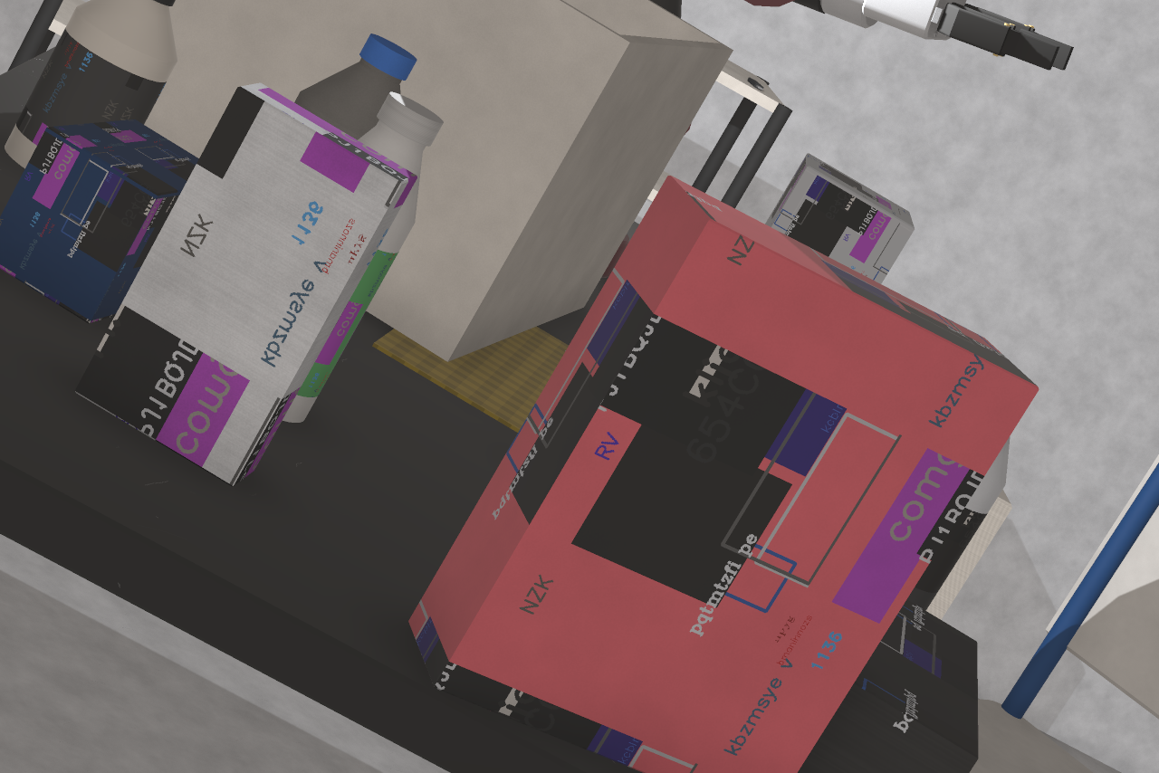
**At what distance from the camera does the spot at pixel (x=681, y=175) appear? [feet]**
15.1 feet.

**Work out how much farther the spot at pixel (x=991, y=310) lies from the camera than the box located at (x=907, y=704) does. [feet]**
11.8 feet.

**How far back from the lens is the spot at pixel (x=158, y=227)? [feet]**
4.1 feet.

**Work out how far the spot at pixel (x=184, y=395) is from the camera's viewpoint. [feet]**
3.7 feet.

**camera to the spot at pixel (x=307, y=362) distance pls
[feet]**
3.7 feet.

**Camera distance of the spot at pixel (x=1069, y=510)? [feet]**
15.9 feet.

